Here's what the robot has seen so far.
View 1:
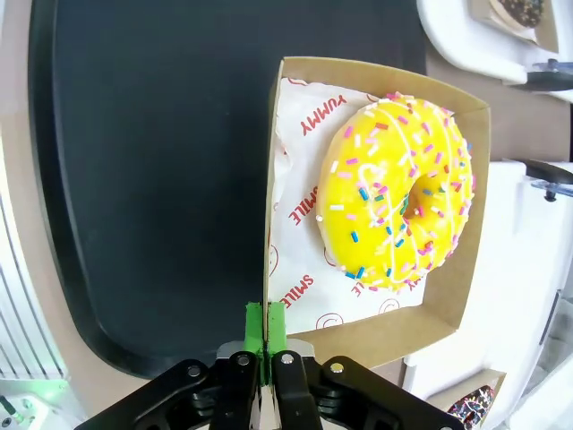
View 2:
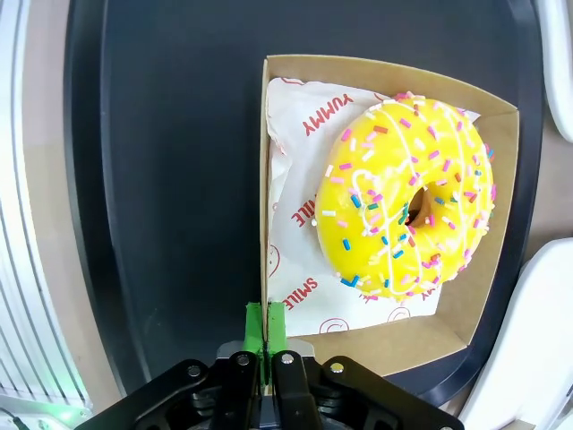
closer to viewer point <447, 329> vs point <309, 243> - Point <309, 243>.
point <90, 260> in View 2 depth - 13.4 cm.
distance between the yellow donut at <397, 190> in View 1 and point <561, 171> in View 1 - 23.7 cm.
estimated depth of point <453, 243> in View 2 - 12.3 cm.
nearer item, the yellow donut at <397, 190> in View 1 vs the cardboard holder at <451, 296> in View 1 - The yellow donut.
